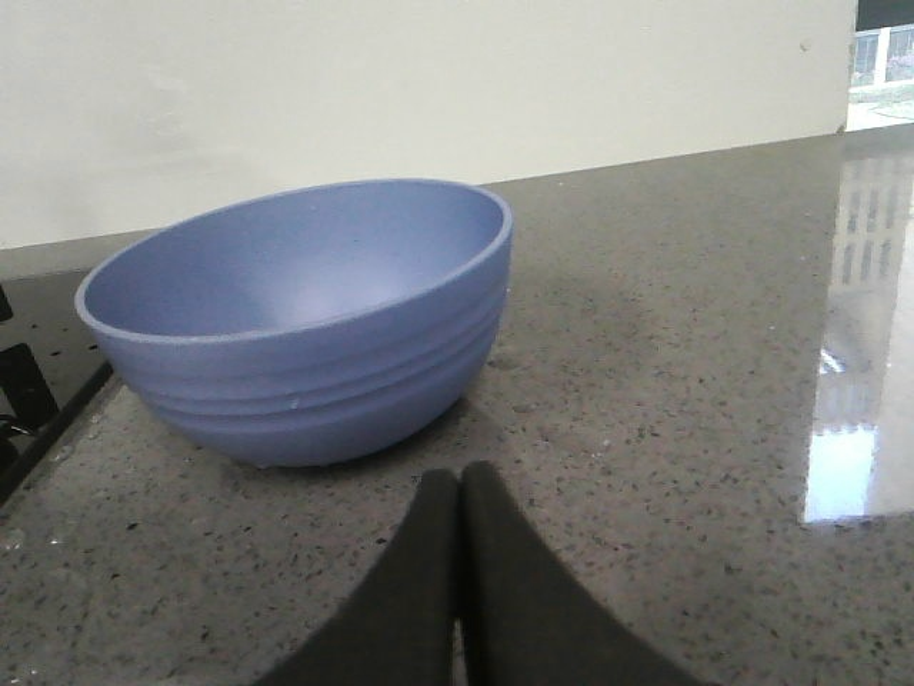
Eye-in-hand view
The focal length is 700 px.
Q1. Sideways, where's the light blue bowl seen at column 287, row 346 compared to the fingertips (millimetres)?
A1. left by 46 millimetres

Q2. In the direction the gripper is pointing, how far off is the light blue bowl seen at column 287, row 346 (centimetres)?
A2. 7.5 centimetres

